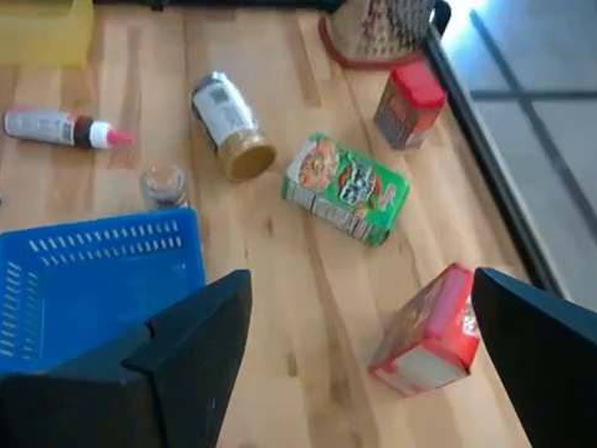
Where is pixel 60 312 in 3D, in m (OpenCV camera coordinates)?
(-0.209, 0.078, 0.375)

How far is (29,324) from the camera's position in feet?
1.146

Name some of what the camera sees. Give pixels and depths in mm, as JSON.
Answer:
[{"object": "red carton", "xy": [429, 335], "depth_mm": 266}]

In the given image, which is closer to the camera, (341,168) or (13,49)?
(341,168)

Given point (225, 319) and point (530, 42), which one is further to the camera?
point (530, 42)

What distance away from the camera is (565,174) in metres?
1.681

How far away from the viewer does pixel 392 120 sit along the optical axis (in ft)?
1.619

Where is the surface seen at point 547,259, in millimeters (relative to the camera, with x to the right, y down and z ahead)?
(284, 41, 436)

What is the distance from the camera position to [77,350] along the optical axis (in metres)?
0.361

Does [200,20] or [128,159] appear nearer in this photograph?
[128,159]

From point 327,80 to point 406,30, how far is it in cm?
13.0

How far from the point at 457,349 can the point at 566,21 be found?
2783 millimetres

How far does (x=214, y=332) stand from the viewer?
8.2 cm

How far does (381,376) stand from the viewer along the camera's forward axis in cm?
35.7

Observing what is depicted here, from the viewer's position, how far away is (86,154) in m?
0.458

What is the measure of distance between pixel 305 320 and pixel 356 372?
6.8cm

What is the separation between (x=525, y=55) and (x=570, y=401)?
2.485m

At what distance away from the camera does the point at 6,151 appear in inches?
17.68
